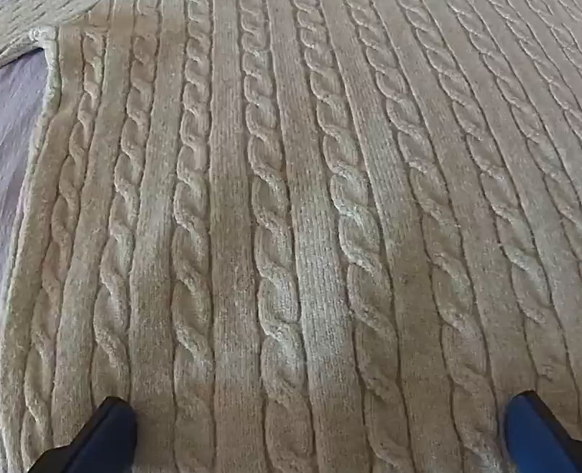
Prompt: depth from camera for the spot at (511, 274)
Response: It's about 12.0 cm away.

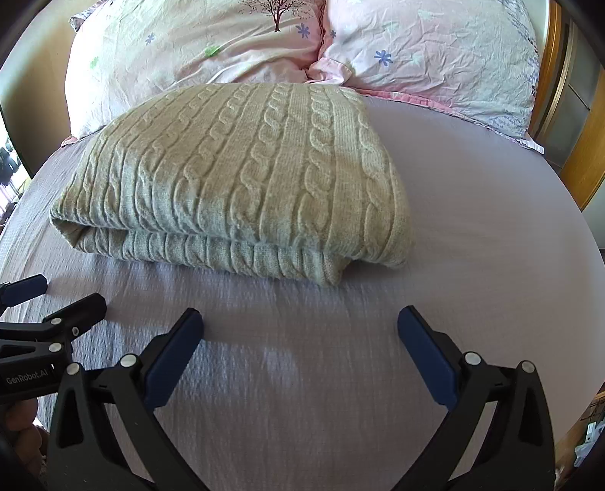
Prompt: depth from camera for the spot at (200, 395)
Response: It's about 9.1 cm away.

